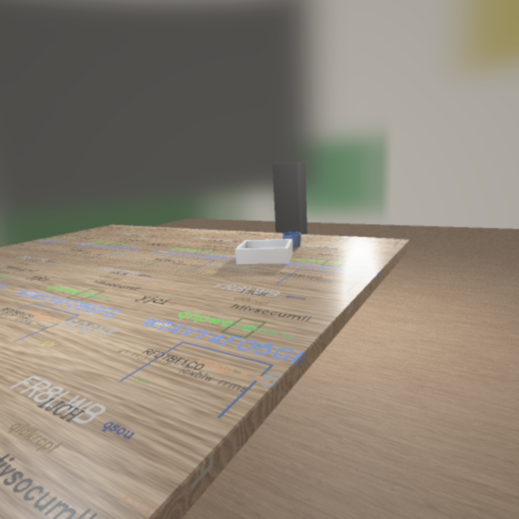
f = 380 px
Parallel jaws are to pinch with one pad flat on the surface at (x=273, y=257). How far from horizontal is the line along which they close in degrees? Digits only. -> 0
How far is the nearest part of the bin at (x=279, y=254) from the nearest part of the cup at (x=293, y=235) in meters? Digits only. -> 0.05
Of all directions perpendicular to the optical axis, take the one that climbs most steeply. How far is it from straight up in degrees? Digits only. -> 14
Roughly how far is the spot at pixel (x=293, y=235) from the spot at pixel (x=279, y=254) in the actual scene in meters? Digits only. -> 0.16
